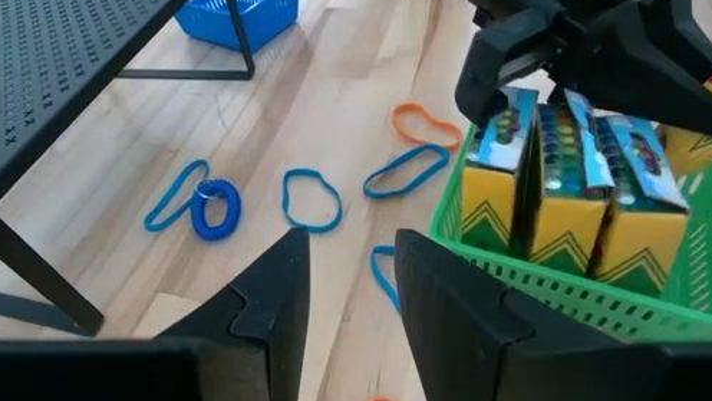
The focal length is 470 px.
If this photo were flipped horizontally, which side would the yellow crayon box @ 642,234 be on, left or right?
Answer:
left
Which way should the small green-and-yellow crayon box @ 572,183 slide to get farther from the centre of the photo, right or left?
Answer:
right
